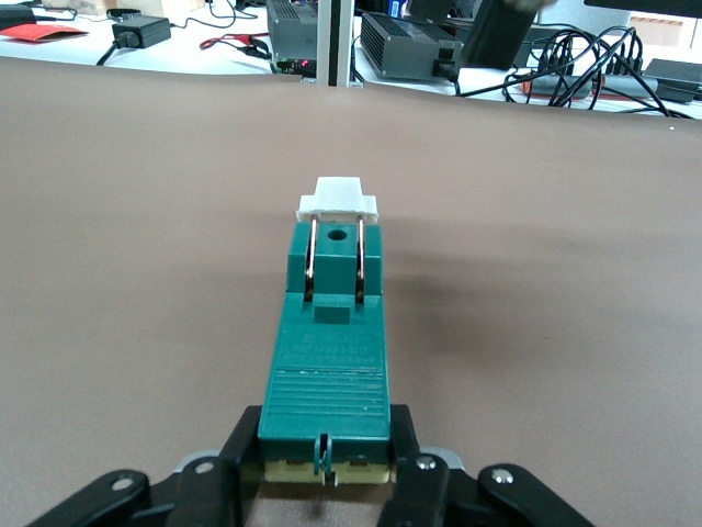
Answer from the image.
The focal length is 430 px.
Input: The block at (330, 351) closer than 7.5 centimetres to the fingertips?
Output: Yes
